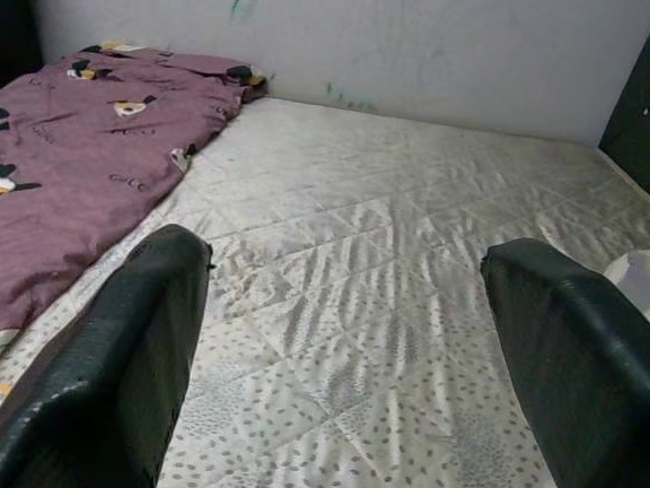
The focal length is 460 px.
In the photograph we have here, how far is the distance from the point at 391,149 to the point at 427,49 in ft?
1.167

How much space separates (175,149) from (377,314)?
57.0 centimetres

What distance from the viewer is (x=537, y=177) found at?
3.667ft

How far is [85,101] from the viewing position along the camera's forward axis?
1105 millimetres

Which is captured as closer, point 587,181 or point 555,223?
point 555,223

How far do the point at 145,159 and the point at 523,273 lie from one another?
3.025ft

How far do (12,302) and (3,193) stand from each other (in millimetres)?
304

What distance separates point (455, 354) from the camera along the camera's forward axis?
2.001 feet

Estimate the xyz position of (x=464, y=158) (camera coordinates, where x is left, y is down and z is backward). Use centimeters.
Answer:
(-34.8, -21.4, -116.1)

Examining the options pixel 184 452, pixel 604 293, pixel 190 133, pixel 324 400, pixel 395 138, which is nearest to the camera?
pixel 604 293

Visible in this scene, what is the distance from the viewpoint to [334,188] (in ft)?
3.113

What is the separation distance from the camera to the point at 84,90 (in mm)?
1154

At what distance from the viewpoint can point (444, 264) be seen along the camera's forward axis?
773 millimetres

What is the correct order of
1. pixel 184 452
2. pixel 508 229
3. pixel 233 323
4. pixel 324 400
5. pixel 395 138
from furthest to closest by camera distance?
pixel 395 138, pixel 508 229, pixel 233 323, pixel 324 400, pixel 184 452

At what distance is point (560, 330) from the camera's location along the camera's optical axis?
7.4 centimetres

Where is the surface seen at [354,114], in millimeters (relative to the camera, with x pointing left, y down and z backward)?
(-85, -378, -1342)

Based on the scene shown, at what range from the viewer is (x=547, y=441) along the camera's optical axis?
81 mm

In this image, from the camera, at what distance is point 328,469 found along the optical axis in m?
0.458

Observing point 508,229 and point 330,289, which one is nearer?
point 330,289

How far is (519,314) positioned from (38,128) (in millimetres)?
1135

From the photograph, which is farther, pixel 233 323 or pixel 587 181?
pixel 587 181

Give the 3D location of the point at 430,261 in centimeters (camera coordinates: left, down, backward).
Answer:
(-17.5, 3.0, -77.7)

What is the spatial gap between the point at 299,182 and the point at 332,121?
0.395 meters
